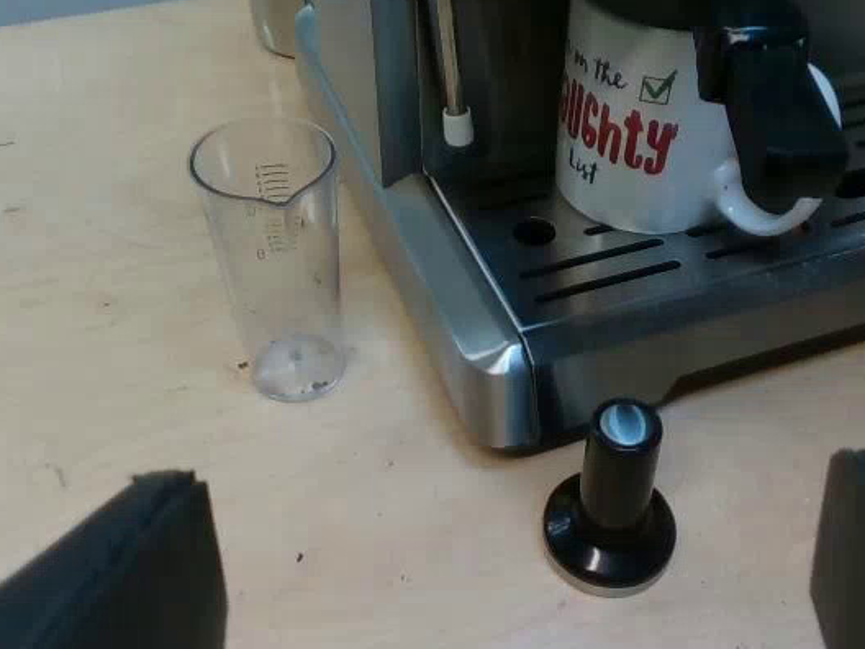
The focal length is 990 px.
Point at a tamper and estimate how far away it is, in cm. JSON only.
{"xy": [606, 518], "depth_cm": 35.2}
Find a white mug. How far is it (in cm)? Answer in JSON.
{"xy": [647, 164], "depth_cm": 39.6}
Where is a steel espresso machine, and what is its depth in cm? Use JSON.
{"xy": [549, 312], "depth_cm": 38.8}
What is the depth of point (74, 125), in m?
0.569
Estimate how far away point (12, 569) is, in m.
0.365
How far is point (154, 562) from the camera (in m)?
0.098
